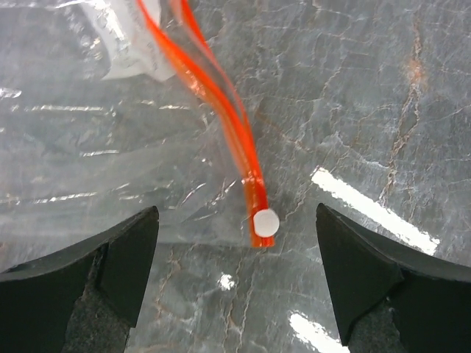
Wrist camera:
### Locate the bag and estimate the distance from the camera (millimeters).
(96, 154), 189 mm

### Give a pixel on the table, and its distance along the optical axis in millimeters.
(383, 88), 179 mm

